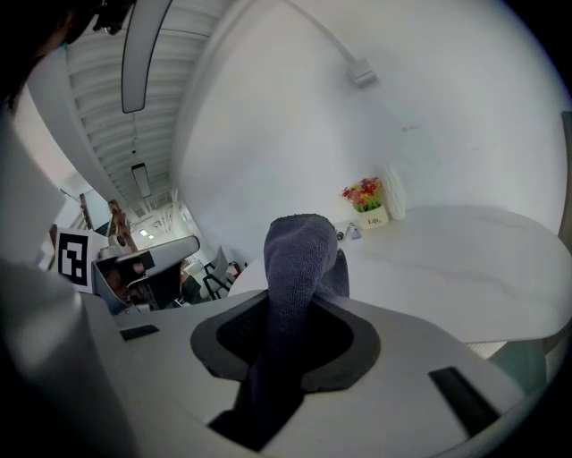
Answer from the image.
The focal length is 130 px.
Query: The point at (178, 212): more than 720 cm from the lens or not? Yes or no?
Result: No.
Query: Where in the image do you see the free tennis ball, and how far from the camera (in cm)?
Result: Not in frame.
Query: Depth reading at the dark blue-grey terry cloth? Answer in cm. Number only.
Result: 9.9
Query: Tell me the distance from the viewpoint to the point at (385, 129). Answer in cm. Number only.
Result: 37.8
